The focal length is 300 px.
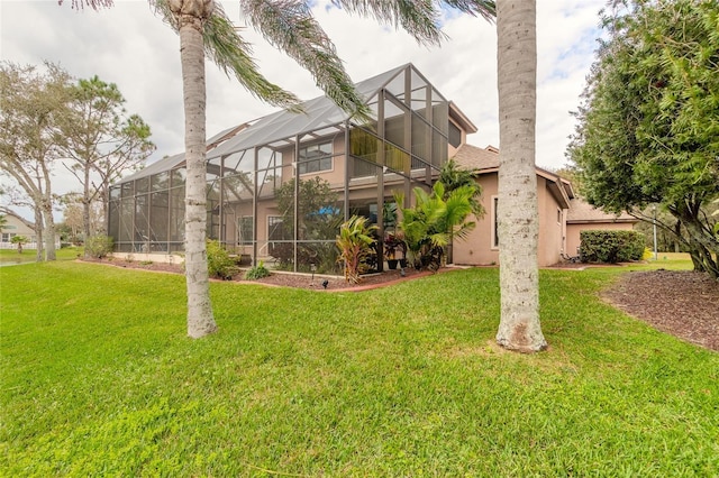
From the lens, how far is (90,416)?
2570mm

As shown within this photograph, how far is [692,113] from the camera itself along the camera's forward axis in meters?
3.45

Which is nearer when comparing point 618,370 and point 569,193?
point 618,370

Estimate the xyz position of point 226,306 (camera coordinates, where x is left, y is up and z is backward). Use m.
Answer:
(2.46, -1.26, -5.52)

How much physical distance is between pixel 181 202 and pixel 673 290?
49.0ft

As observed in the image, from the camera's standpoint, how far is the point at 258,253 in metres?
9.54

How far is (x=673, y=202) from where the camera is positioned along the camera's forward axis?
447 cm

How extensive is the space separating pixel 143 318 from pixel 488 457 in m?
5.59

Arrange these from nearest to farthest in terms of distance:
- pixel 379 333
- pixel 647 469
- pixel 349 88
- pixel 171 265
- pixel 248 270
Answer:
pixel 647 469 < pixel 379 333 < pixel 349 88 < pixel 248 270 < pixel 171 265

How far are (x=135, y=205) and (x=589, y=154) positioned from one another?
18.0 meters

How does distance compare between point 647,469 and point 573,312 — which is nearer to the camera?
point 647,469

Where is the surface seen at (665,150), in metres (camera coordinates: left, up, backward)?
(-4.35, 1.25, -4.24)

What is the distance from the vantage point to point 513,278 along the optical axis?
10.7 ft

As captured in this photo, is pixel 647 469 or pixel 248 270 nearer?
pixel 647 469

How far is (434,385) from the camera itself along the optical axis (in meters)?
2.75

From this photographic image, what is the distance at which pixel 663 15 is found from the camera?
163 inches

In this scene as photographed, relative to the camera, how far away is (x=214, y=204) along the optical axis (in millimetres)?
10867

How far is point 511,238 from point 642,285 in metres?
4.89

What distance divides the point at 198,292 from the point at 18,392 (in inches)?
72.3

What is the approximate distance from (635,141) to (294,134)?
7476mm

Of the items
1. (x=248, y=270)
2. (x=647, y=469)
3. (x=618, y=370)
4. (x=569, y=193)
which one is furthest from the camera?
(x=569, y=193)

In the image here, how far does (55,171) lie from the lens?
18781 millimetres

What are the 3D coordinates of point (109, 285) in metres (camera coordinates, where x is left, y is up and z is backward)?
(6.93, -1.29, -8.27)
